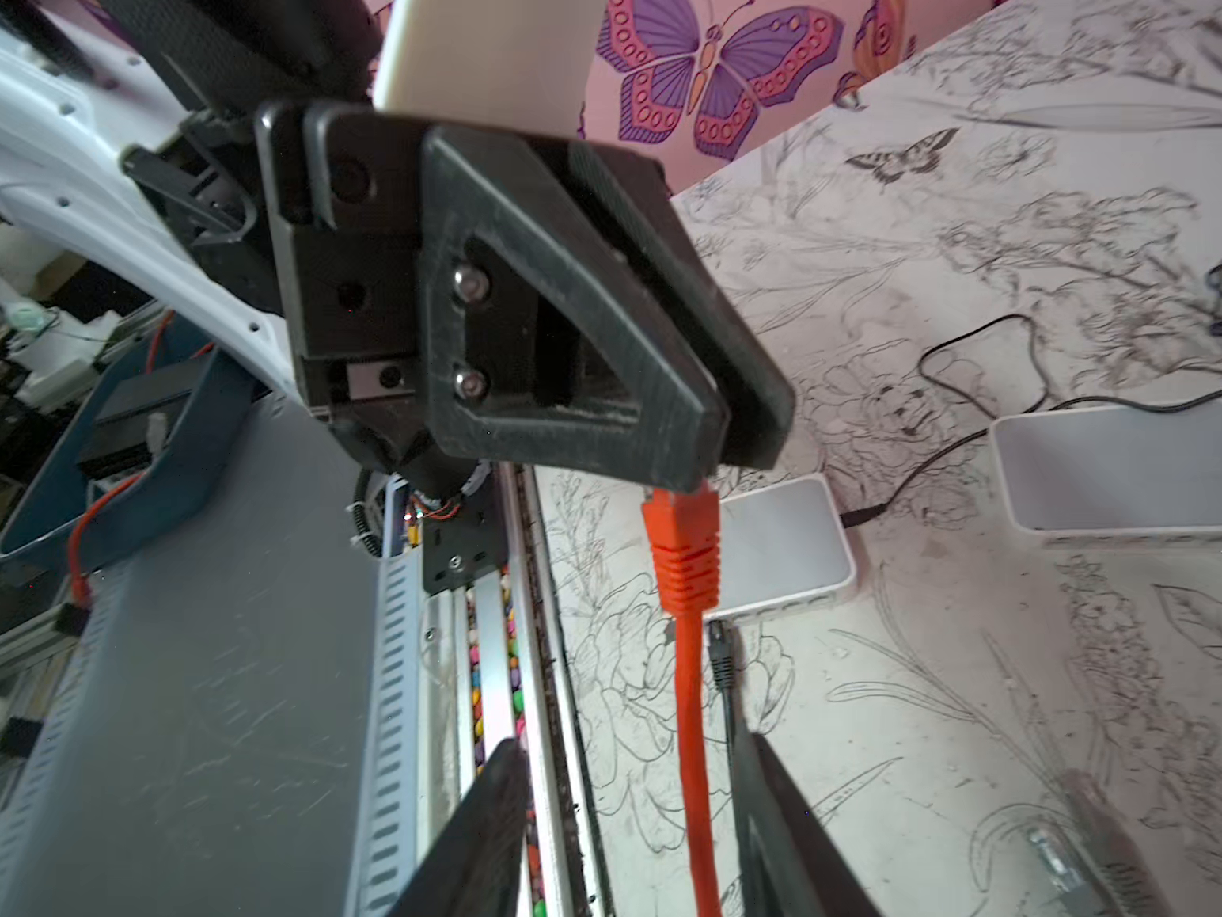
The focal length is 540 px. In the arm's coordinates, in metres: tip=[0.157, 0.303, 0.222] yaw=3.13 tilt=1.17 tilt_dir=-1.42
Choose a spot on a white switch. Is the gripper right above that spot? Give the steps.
White switch: pixel (783, 542)
Going straight down, the gripper lands at: (785, 859)
Offset right in the picture ~ 0.029 m
Offset up in the picture ~ 0.138 m
Picture right, in the arm's axes = (cos(yaw), sin(yaw)) = (cos(3.13), sin(3.13)) = (-1.000, 0.012)
Picture up, in the arm's axes = (-sin(yaw), cos(yaw)) = (-0.012, -1.000)
Move = offset right * picture right + offset up * picture up = 0.029 * (-1.000, 0.012) + 0.138 * (-0.012, -1.000) = (-0.031, -0.138) m
New position = tip + move = (0.157, 0.303) + (-0.031, -0.138) = (0.126, 0.165) m
Distance to move = sqrt((-0.031)**2 + (-0.138)**2) = 0.141 m
Lined up (within 0.02 m)? 0.141 >= 0.02, so no
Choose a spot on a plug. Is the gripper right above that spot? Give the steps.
Plug: pixel (681, 534)
Going straight down, the gripper lands at: (785, 859)
Offset right in the picture ~ 0.019 m, ignoring height (the point only appears left of the landing spot because of the viewpoint)
Offset up in the picture ~ 0.032 m
Picture right, in the arm's axes = (cos(yaw), sin(yaw)) = (cos(3.13), sin(3.13)) = (-1.000, 0.012)
Picture up, in the arm's axes = (-sin(yaw), cos(yaw)) = (-0.012, -1.000)
Move = offset right * picture right + offset up * picture up = 0.019 * (-1.000, 0.012) + 0.032 * (-0.012, -1.000) = (-0.019, -0.032) m
New position = tip + move = (0.157, 0.303) + (-0.019, -0.032) = (0.138, 0.271) m
Distance to move = sqrt((-0.019)**2 + (-0.032)**2) = 0.037 m
Lined up (within 0.02 m)? 0.037 >= 0.02, so no
